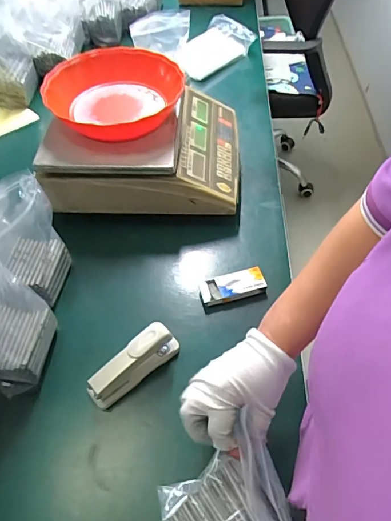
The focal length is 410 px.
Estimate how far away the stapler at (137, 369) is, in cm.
50.9
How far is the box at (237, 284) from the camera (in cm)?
59.9
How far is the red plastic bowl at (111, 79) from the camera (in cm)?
64.7
